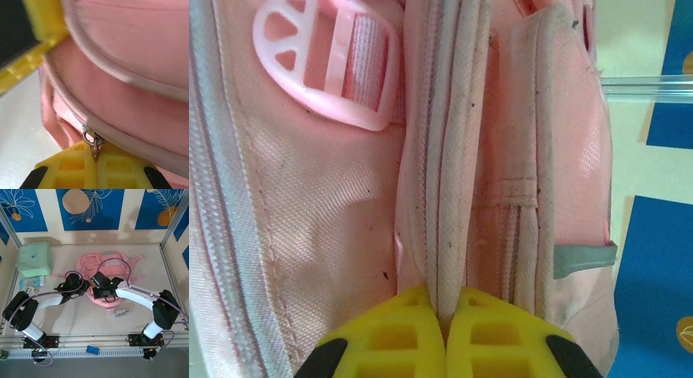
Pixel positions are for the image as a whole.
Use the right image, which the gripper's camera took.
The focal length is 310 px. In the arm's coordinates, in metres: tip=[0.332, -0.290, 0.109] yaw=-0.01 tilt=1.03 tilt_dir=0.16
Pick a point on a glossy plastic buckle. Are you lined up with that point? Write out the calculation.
Glossy plastic buckle: at (327, 67)
Where the gripper would land if it went straight down: (394, 283)
Gap right in the picture: about -0.009 m
Gap up in the picture: about 0.069 m
Picture right, in the arm's axes = (cos(yaw), sin(yaw)) = (cos(-0.01), sin(-0.01)) = (1.000, -0.010)
Picture up, in the arm's axes = (-sin(yaw), cos(yaw)) = (0.010, 1.000)
Move = gap right * picture right + gap up * picture up = -0.009 * (1.000, -0.010) + 0.069 * (0.010, 1.000) = (-0.008, 0.069) m
Goal = tip + move = (0.332, -0.290) + (-0.008, 0.069) = (0.324, -0.221) m
Length of the move = sqrt((-0.008)^2 + 0.069^2) = 0.069 m
Lined up (within 0.02 m)? 0.069 >= 0.02, so no
